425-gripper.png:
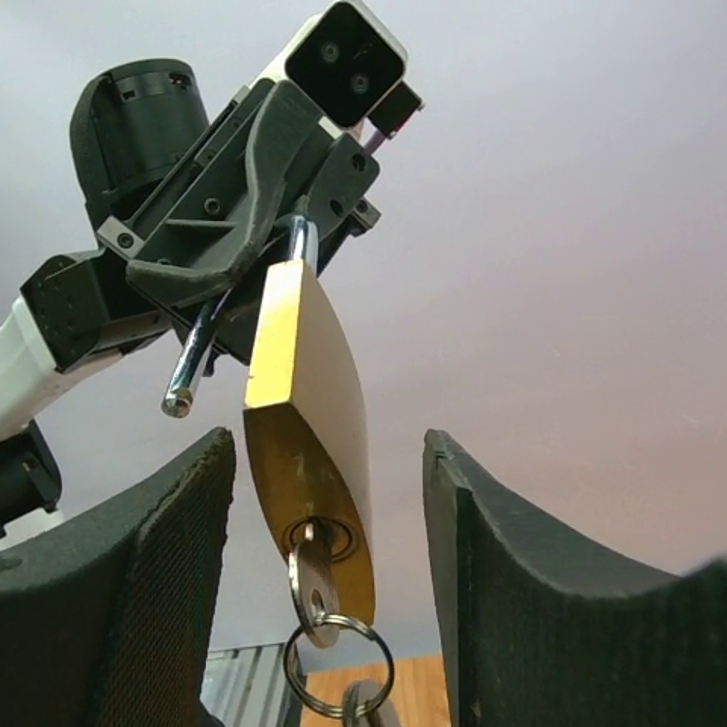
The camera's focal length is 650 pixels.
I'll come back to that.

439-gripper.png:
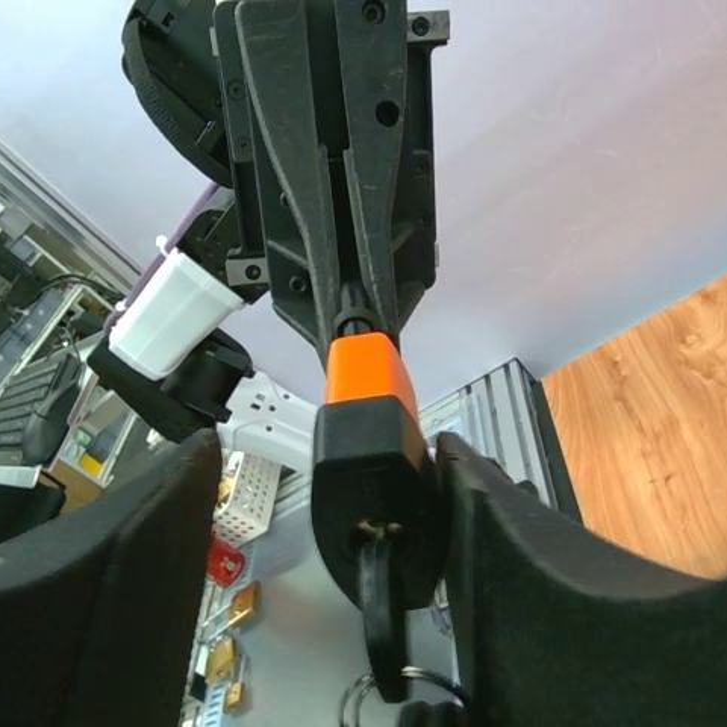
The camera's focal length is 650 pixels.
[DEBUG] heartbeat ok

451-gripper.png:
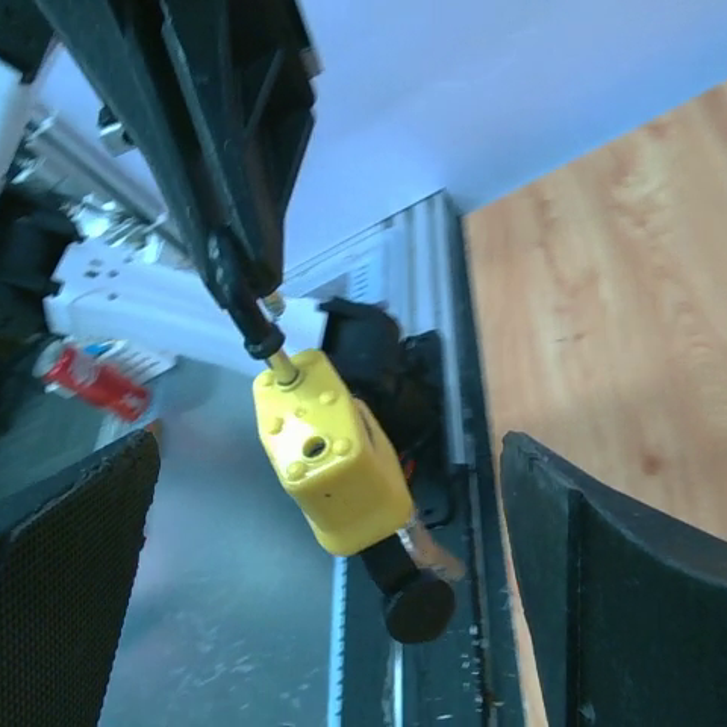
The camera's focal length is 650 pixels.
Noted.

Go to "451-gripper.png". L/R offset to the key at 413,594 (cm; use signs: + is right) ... 2.2
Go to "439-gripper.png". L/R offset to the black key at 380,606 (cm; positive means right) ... 1.0
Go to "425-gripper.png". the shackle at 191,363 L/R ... left
